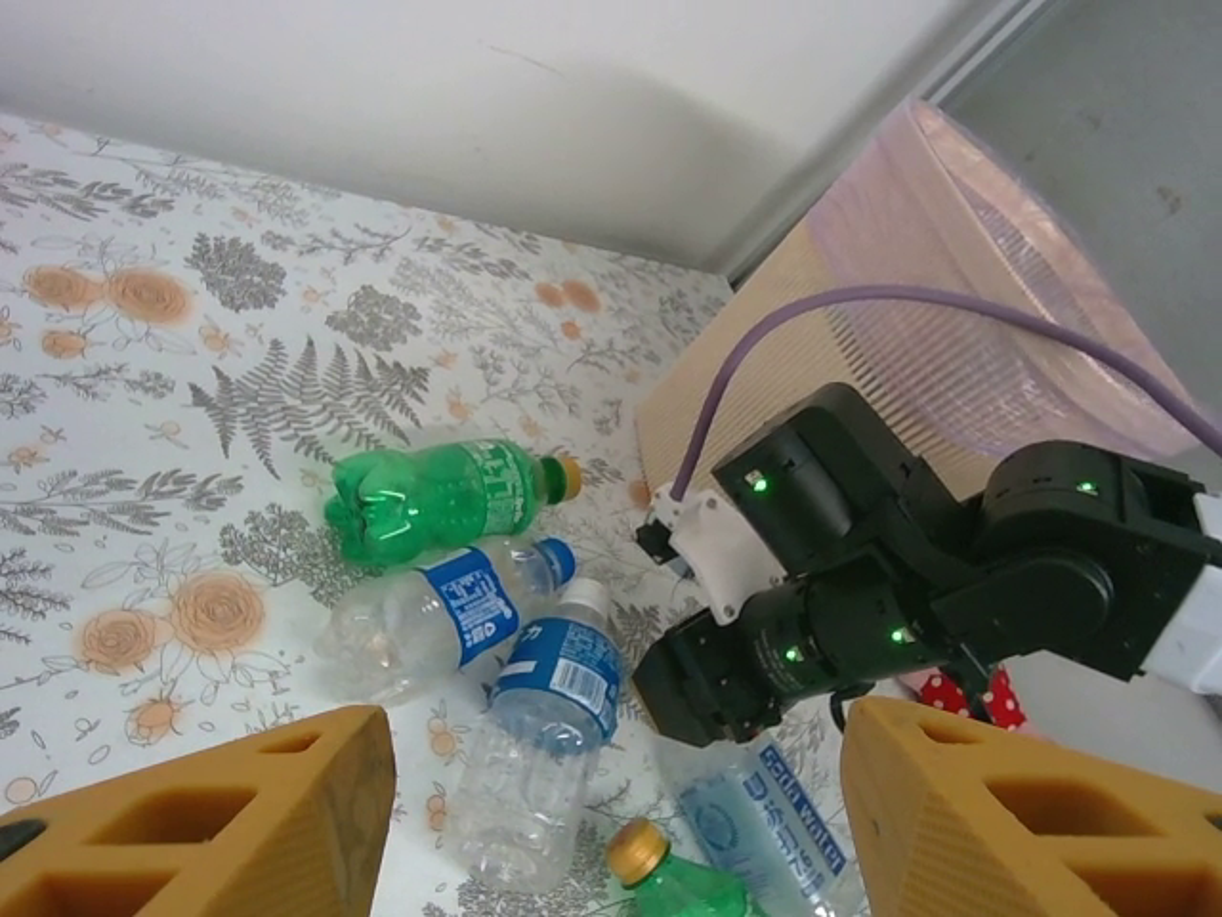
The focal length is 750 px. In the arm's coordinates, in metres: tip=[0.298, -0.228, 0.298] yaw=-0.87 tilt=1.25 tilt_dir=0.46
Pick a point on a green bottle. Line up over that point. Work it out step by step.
Green bottle: pixel (430, 507)
Spot straight below the gripper: below the image
Offset right in the image ~ 0.046 m
Offset up in the image ~ 0.208 m
Image right, in the arm's axes = (cos(yaw), sin(yaw)) = (cos(-0.87), sin(-0.87)) = (0.645, -0.764)
Image up, in the arm's axes = (-sin(yaw), cos(yaw)) = (0.764, 0.645)
Move = offset right * image right + offset up * image up = 0.046 * (0.645, -0.764) + 0.208 * (0.764, 0.645) = (0.189, 0.099) m
Goal = tip + move = (0.298, -0.228) + (0.189, 0.099) = (0.487, -0.129) m
Distance to move = sqrt(0.189**2 + 0.099**2) = 0.213 m
Lined up already (within 0.02 m)? 0.213 >= 0.02, so no
